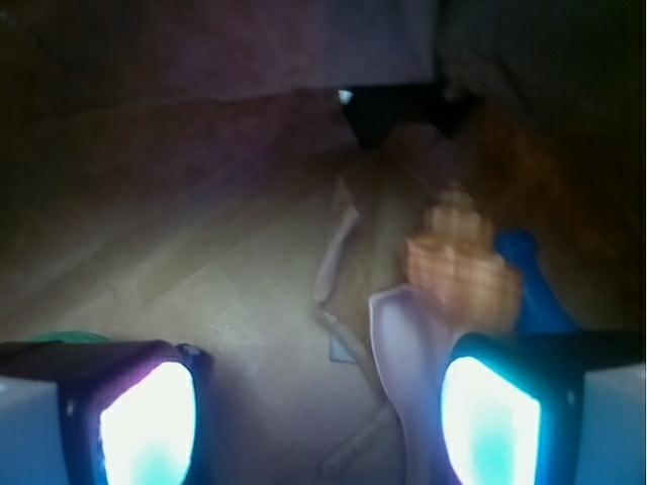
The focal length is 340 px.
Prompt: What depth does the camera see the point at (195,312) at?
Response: Roughly 0.12 m

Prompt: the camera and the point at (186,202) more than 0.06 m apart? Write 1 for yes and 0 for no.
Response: 1

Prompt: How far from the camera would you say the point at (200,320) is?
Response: Roughly 0.12 m

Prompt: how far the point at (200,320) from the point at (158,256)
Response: Roughly 0.03 m

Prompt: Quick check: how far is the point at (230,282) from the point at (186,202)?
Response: Roughly 0.04 m

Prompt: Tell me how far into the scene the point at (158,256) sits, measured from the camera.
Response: Roughly 0.13 m

